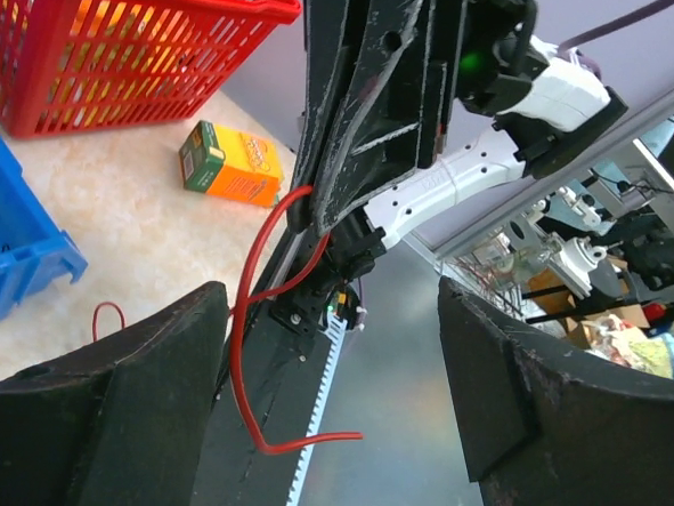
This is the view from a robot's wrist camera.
[request] What's the sideways correction so the jaws line up with the red basket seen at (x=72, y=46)? (Unit: metres) Return JSON. Use signs: + is right.
[reply] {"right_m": -0.233}
[request] How far is the blue bin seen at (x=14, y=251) displaced sideways from the gripper fingers? (Unit: metres) Return JSON. Count right as positive.
[reply] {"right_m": -0.222}
[request] fingertips to the red basket, forward component along the gripper's pointing direction only? (Unit: metres) Return JSON.
[reply] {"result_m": 0.299}
